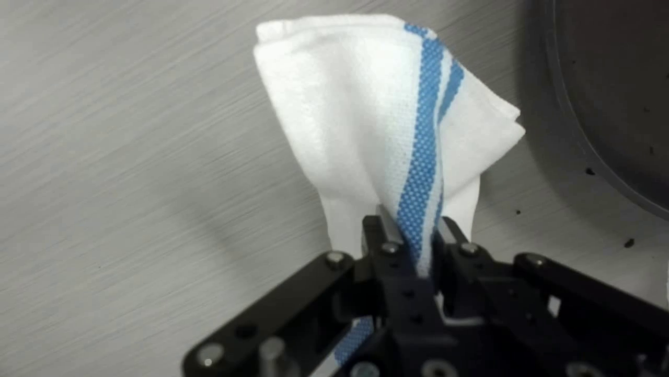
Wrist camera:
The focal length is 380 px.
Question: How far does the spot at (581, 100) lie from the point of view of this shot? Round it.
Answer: 26cm

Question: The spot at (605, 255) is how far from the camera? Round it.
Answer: 31cm

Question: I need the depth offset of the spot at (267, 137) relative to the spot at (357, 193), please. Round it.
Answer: 11cm

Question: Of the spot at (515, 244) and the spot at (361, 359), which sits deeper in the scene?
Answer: the spot at (515, 244)

